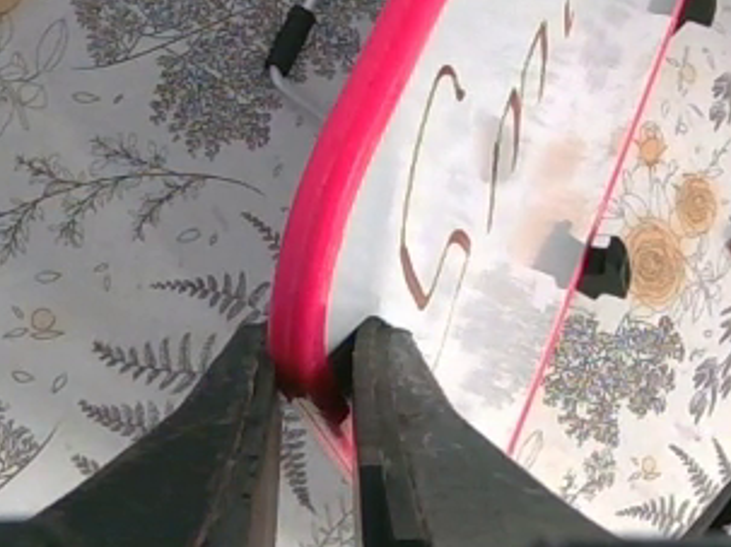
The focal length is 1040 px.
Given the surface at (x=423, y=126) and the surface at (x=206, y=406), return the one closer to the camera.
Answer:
the surface at (x=206, y=406)
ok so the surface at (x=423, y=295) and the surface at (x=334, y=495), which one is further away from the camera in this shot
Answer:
the surface at (x=334, y=495)
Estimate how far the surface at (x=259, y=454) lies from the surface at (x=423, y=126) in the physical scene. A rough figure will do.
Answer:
6 centimeters
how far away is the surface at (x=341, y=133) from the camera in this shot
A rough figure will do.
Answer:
12 centimeters
